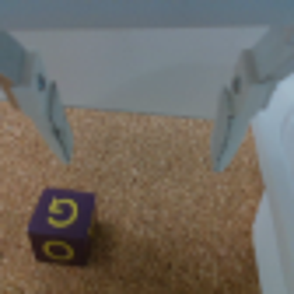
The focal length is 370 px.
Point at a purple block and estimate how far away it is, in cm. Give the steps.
Pixel: (61, 225)
Edge pixels: (57, 259), (65, 189)
Apparent size = √((65 - 57)² + (259 - 189)²) = 70 px
Physical size ≈ 4.3 cm
Depth = focal length × physical size / apparent size = 370 × 4.3 / 70 = 22.7 cm
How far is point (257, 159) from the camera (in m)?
0.323
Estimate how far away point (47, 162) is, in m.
0.302
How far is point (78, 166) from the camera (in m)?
0.302
